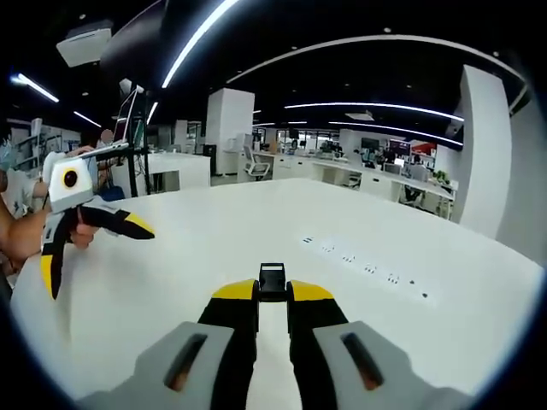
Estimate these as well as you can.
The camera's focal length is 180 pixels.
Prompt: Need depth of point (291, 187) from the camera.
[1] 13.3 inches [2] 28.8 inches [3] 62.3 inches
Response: 2

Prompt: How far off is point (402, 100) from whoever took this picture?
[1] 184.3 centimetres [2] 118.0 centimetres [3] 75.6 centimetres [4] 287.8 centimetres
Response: 4

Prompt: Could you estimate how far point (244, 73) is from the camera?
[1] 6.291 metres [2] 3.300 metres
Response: 2

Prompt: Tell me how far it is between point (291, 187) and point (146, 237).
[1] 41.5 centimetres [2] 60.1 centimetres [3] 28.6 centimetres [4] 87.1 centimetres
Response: 2

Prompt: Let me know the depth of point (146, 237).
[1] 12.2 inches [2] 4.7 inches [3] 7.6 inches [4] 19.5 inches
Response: 3

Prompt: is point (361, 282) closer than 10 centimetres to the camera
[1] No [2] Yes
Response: 1

